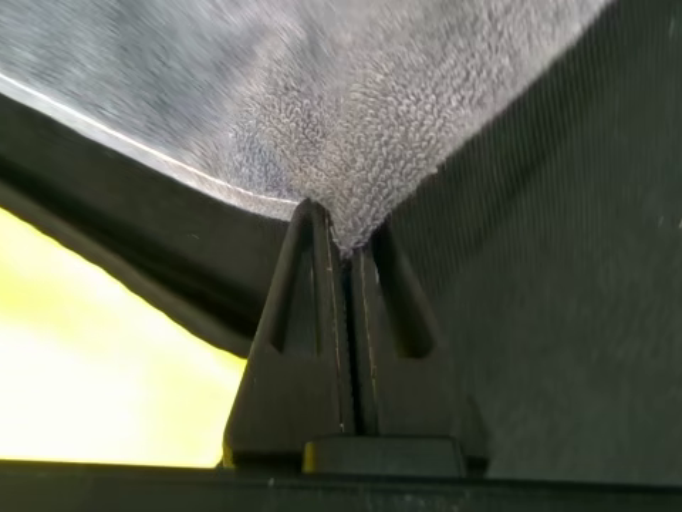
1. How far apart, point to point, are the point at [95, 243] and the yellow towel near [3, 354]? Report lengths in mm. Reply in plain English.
Going straight from the point at [95, 243] to the yellow towel near [3, 354] covers 49 millimetres.
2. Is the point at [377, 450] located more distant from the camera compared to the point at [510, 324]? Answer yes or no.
No.
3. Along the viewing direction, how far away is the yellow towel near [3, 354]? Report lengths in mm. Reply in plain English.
The yellow towel near [3, 354] has a depth from the camera of 139 millimetres.
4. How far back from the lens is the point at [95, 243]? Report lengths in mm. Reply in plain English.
The point at [95, 243] has a depth from the camera of 138 millimetres.
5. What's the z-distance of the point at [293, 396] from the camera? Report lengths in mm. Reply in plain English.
The estimated depth of the point at [293, 396] from the camera is 80 millimetres.
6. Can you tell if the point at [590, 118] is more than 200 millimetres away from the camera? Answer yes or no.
No.
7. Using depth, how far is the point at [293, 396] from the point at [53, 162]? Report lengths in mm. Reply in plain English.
Going straight from the point at [293, 396] to the point at [53, 162] covers 114 millimetres.
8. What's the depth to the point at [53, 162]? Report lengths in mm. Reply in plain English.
From where the picture was taken, the point at [53, 162] is about 136 millimetres away.
